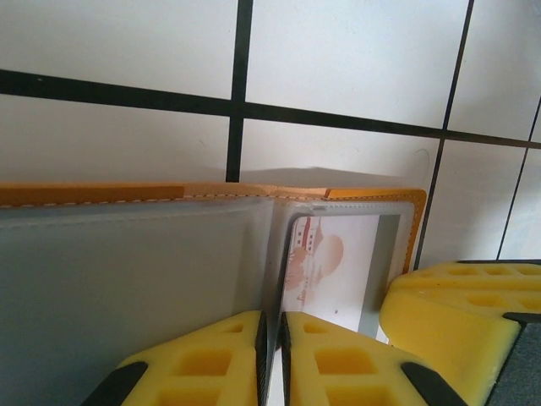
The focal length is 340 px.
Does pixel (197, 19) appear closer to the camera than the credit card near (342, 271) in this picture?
yes
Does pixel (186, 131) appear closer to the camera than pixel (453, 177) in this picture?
yes
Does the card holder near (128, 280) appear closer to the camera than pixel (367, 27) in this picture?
yes
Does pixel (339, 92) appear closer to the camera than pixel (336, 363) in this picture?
no
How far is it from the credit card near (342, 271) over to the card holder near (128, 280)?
about 6.7 centimetres
